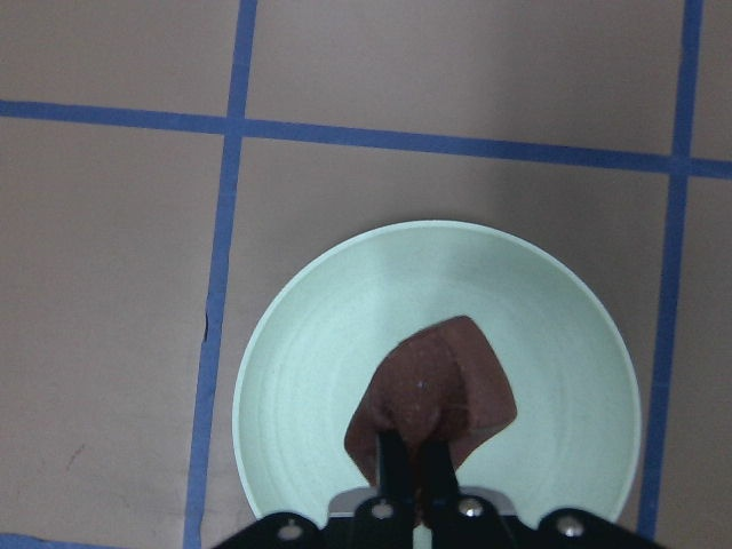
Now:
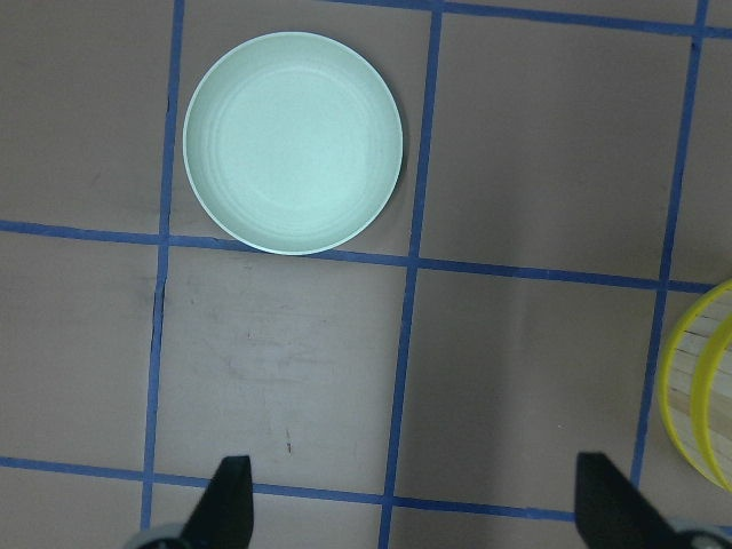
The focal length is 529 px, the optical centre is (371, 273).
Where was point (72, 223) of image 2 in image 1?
[32, 532]
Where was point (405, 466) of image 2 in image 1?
out of view
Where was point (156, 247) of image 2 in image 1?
out of view
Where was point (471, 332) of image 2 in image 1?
out of view
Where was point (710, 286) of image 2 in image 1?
out of view
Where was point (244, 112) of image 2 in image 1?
[340, 348]
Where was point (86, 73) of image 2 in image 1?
[67, 275]
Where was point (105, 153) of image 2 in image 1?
[94, 412]
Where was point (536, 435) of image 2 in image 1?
out of view
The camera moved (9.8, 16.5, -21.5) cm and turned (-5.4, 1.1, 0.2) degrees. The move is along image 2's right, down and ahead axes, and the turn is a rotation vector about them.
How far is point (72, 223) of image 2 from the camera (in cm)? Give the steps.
Match in image 1: (32, 532)
Lens distortion: small
Corrected for the turn = (32, 532) rotated by (5.4, -1.1, -0.2) degrees = (32, 477)
Shift in y = 477 − 223 = 254 px
Pixels from centre = 477 − 273 = 204 px
Depth = (focal length × move down − pixels from centre × move ahead) / shift = (529 × 16.5 − 204 × (-21.5)) / 254 = (8728.5 − (-4386)) / 254 = 13114.5 / 254 = 51.6 cm
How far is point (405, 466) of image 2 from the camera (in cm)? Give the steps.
Match in image 1: out of view, so can't triangulate
Depth ≈ 52.8 cm
